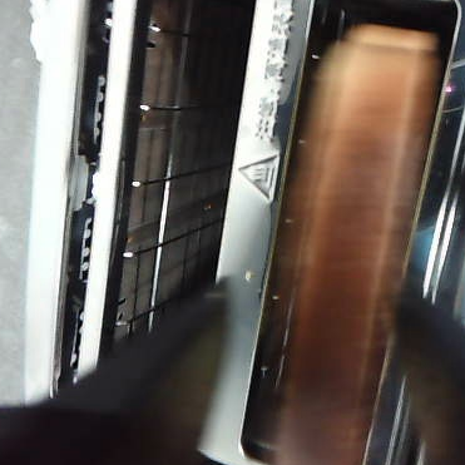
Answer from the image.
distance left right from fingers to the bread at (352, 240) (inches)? right: 0.4
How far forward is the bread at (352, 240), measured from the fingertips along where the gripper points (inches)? 0.8
